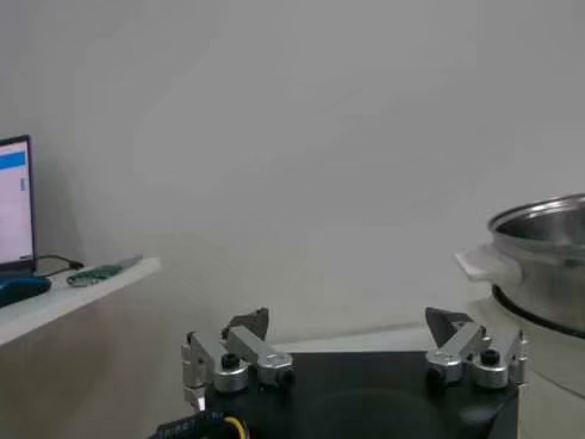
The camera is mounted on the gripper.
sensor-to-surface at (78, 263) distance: 31.4 inches.
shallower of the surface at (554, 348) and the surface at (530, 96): The surface at (554, 348).
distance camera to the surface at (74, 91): 30.6 inches.
